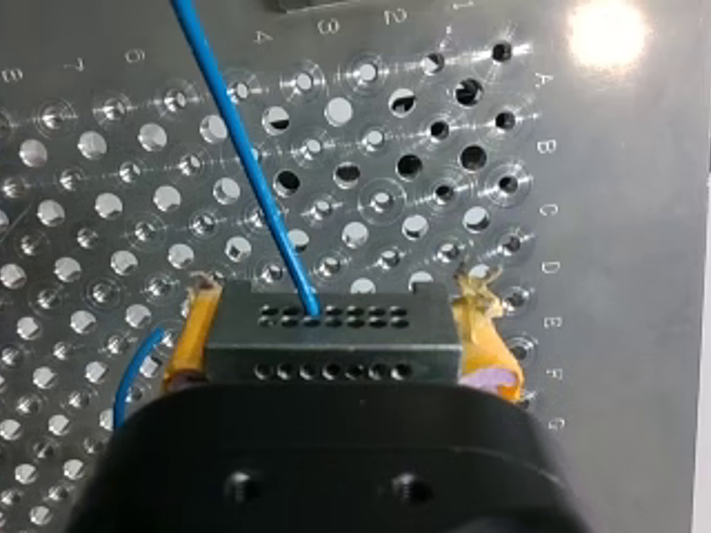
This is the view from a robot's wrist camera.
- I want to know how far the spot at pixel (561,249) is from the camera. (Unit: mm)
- 243 mm
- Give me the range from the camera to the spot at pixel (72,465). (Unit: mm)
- 260 mm
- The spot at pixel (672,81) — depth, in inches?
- 8.8 in
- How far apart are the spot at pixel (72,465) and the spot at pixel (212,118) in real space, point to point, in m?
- 0.148 m
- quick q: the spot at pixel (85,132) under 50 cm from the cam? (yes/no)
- yes
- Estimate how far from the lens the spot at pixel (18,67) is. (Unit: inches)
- 8.4 in
